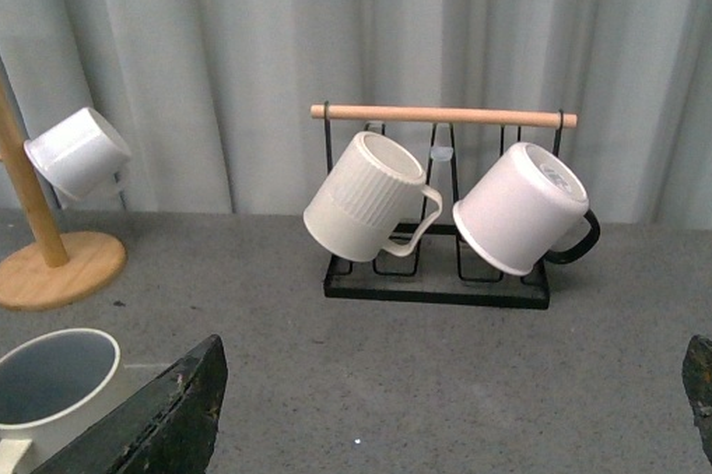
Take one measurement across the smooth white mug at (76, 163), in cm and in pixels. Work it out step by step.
Real size: about 8.1 cm
Endpoints: (47, 181), (122, 137)
Size in the image = sqrt((122 - 47)^2 + (181 - 137)^2) = 87 px
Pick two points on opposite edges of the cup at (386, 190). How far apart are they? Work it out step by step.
Real size: about 11.2 cm
Endpoints: (343, 256), (410, 155)
Size in the image = sqrt((410 - 343)^2 + (256 - 155)^2) = 121 px
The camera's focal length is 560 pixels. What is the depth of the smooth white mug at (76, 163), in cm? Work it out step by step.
Distance = focal length * real size / size in the image = 560 * 8.1 / 87 = 52.1 cm
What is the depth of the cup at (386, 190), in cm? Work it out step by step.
Distance = focal length * real size / size in the image = 560 * 11.2 / 121 = 51.8 cm
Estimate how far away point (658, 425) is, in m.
0.425
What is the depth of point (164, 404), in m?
0.078
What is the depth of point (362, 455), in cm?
40.4
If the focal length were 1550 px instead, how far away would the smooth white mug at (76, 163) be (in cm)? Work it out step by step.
Distance = focal length * real size / size in the image = 1550 * 8.1 / 87 = 144.3 cm
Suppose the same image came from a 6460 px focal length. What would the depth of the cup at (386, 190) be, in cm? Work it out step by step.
Distance = focal length * real size / size in the image = 6460 * 11.2 / 121 = 598.0 cm
